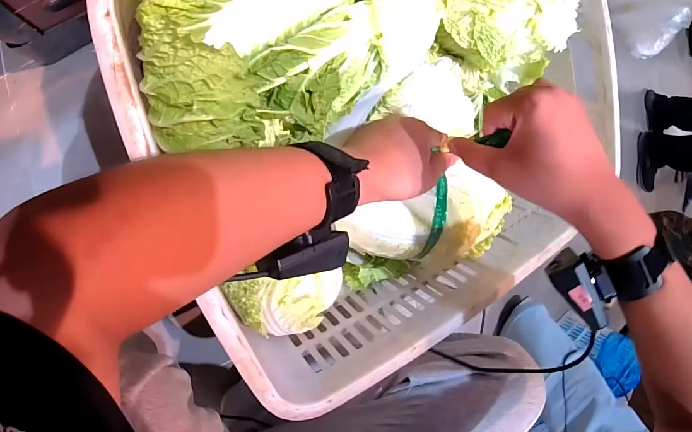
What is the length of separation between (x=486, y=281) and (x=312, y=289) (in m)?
0.197

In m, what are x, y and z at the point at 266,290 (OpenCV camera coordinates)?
(-0.070, 0.065, 0.330)

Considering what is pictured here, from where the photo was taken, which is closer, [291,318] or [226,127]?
[226,127]

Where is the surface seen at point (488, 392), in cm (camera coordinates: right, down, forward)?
(16.1, 20.1, 38.8)

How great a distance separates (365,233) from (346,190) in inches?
5.73

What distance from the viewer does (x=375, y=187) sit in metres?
0.321

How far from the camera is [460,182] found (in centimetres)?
39.8

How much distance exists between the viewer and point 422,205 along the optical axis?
0.389 m

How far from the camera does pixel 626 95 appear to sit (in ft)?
3.932

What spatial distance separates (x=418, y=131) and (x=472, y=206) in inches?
4.24

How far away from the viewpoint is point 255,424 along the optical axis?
54.6 cm

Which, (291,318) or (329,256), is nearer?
(329,256)

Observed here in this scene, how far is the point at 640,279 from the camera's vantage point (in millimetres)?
210

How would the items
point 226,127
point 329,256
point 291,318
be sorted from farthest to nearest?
point 291,318 → point 329,256 → point 226,127

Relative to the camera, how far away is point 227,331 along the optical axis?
0.880 ft

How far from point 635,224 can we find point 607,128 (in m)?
0.380

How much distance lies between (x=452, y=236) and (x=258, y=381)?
0.247 meters

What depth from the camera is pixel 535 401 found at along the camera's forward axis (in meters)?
0.390

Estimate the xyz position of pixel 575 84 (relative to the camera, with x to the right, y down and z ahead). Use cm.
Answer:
(36.4, -21.6, 51.7)

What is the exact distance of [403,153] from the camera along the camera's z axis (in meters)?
0.327

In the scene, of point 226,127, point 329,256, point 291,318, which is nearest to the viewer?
point 226,127

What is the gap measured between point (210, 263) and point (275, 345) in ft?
0.862
